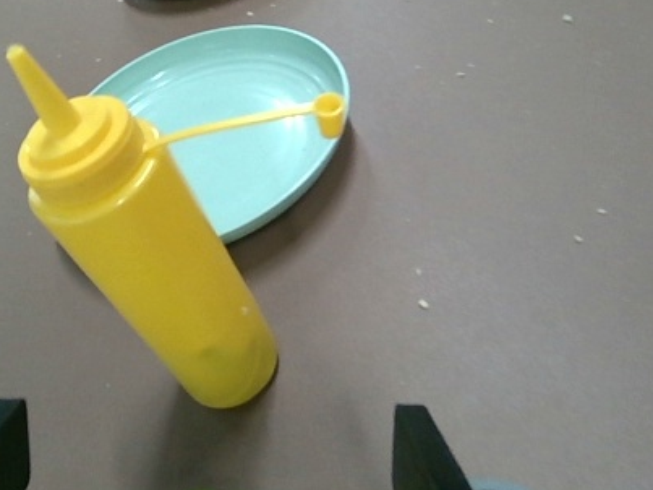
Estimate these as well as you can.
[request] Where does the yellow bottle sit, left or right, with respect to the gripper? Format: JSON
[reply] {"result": "left"}
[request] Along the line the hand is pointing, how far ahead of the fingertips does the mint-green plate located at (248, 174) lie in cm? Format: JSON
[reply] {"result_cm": 21.5}
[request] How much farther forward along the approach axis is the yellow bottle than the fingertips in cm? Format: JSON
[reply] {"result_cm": 2.9}
